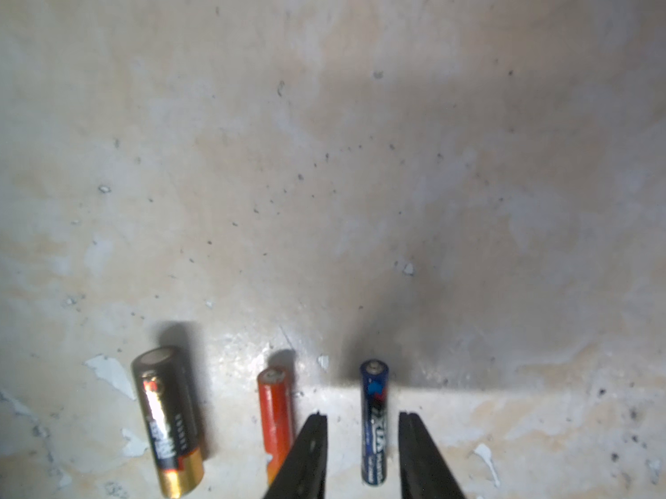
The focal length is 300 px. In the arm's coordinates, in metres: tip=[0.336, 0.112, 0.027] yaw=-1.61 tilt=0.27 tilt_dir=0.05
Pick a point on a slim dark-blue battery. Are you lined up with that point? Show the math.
Slim dark-blue battery: at (373, 423)
Spot straight below the gripper: (363, 418)
Error right in the picture: about 0.004 m
Error up in the picture: about -0.001 m
Picture right, in the arm's axes = (cos(yaw), sin(yaw)) = (cos(-1.61), sin(-1.61)) = (-0.039, -0.999)
Picture up, in the arm's axes = (-sin(yaw), cos(yaw)) = (0.999, -0.039)
Move = error right * picture right + error up * picture up = 0.004 * (-0.039, -0.999) + (-0.001) * (0.999, -0.039) = (-0.001, -0.004) m
New position = tip + move = (0.336, 0.112) + (-0.001, -0.004) = (0.335, 0.108) m
Length of the move = sqrt((-0.001)^2 + (-0.004)^2) = 0.004 m
Lined up (within 0.02 m)? 0.004 < 0.02, so yes
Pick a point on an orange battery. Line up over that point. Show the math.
Orange battery: at (275, 405)
Spot straight below the gripper: (363, 418)
Error right in the picture: about -0.029 m
Error up in the picture: about 0.005 m
Picture right, in the arm's axes = (cos(yaw), sin(yaw)) = (cos(-1.61), sin(-1.61)) = (-0.039, -0.999)
Picture up, in the arm's axes = (-sin(yaw), cos(yaw)) = (0.999, -0.039)
Move = error right * picture right + error up * picture up = -0.029 * (-0.039, -0.999) + 0.005 * (0.999, -0.039) = (0.006, 0.029) m
New position = tip + move = (0.336, 0.112) + (0.006, 0.029) = (0.342, 0.141) m
Length of the move = sqrt(0.006^2 + 0.029^2) = 0.030 m
Lined up before the move (within 0.02 m)? 0.030 >= 0.02, so no
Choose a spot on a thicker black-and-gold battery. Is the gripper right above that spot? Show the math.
Thicker black-and-gold battery: at (170, 423)
Spot straight below the gripper: (363, 418)
Error right in the picture: about -0.063 m
Error up in the picture: about 0.001 m
Picture right, in the arm's axes = (cos(yaw), sin(yaw)) = (cos(-1.61), sin(-1.61)) = (-0.039, -0.999)
Picture up, in the arm's axes = (-sin(yaw), cos(yaw)) = (0.999, -0.039)
Move = error right * picture right + error up * picture up = -0.063 * (-0.039, -0.999) + 0.001 * (0.999, -0.039) = (0.003, 0.063) m
New position = tip + move = (0.336, 0.112) + (0.003, 0.063) = (0.339, 0.175) m
Length of the move = sqrt(0.003^2 + 0.063^2) = 0.063 m
Lined up (within 0.02 m)? 0.063 >= 0.02, so no
